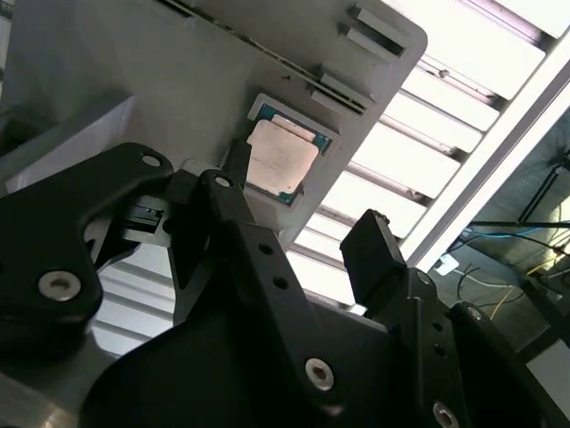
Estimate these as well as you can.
Can you tell me which is farther away, the point at column 112, row 154 or the point at column 61, row 142?
the point at column 61, row 142

Can you tell me which is farther away, the point at column 174, row 225 or the point at column 419, row 345?
the point at column 174, row 225

Can you tell me which is farther away, the point at column 259, row 144 or the point at column 432, row 313?
the point at column 259, row 144

what is distance of the point at column 254, row 292 to the camera
[cm]
roughly 7.8 centimetres

